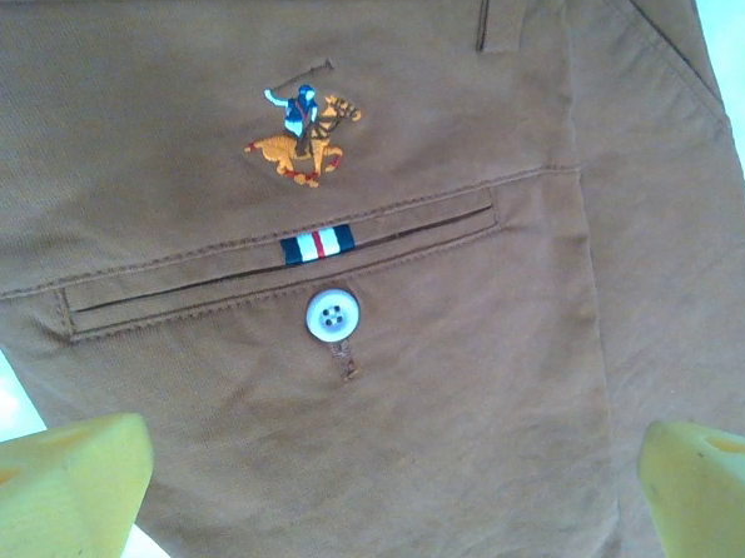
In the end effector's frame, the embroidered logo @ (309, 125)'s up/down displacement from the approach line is 0.043 m up.
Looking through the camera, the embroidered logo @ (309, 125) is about 0.149 m away.
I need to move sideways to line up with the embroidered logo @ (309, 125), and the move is 0.027 m left.
